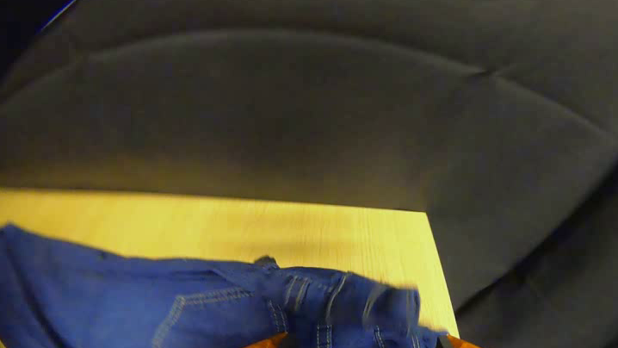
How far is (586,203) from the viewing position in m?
0.25

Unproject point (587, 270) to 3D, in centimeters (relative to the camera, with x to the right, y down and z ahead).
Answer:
(50.4, 17.1, 27.6)

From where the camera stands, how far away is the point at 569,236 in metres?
0.31

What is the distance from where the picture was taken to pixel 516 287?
42.5 centimetres

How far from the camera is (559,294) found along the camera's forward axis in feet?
1.07

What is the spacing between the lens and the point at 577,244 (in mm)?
303

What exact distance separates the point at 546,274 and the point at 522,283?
2.61 inches

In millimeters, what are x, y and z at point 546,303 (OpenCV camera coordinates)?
(490, 285, 348)

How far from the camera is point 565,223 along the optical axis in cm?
29.4

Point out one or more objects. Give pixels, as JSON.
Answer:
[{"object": "back pocket", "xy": [210, 325]}, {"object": "jeans", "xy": [158, 325]}, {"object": "dark wall", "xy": [330, 109]}]

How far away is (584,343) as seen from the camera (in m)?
0.23

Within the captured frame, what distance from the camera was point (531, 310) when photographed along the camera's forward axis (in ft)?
1.24
